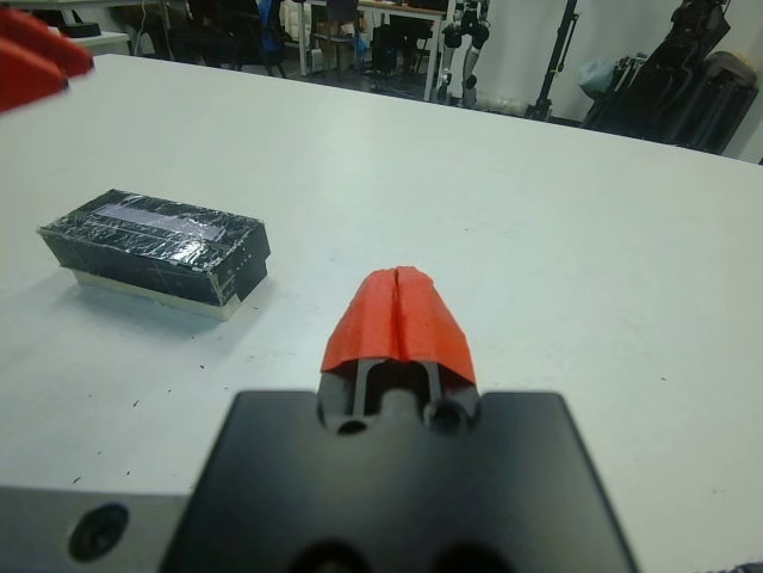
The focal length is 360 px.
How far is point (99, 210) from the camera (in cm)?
20.6
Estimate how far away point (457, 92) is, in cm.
236.6
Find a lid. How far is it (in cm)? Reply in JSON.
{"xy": [153, 234], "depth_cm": 19.4}
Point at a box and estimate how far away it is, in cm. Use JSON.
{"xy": [156, 295], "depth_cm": 20.2}
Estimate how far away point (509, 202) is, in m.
0.345
